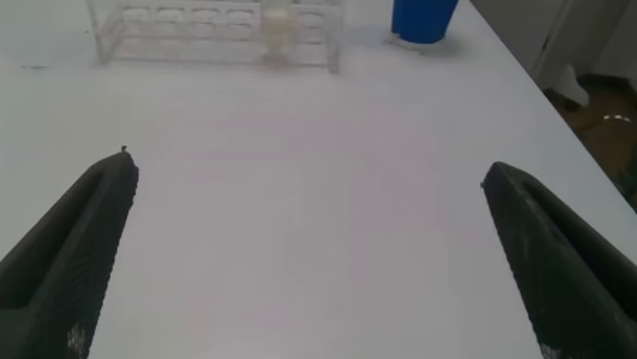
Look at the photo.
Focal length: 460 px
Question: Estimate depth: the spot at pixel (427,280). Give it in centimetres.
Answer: The spot at pixel (427,280) sits about 28.0 centimetres away.

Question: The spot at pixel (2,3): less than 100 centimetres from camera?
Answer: Yes

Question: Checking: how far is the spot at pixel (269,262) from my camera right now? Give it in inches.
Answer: Close to 11.0 inches.

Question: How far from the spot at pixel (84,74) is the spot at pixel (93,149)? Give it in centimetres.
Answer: My estimate is 12.3 centimetres.

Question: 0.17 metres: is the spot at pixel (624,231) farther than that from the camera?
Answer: Yes

